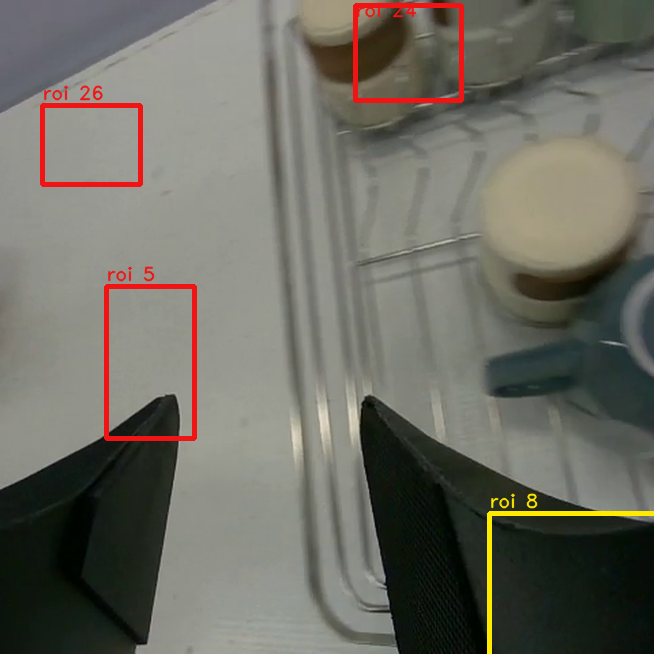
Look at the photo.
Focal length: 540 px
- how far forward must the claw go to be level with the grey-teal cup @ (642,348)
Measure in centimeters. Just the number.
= 3.0
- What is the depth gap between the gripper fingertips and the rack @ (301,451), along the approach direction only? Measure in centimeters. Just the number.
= 9.3
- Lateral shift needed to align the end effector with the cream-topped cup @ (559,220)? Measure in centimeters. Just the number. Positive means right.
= +12.4
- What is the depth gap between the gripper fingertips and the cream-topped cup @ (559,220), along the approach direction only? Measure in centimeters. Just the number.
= 10.0
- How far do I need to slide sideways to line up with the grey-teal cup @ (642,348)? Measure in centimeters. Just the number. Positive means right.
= +12.8
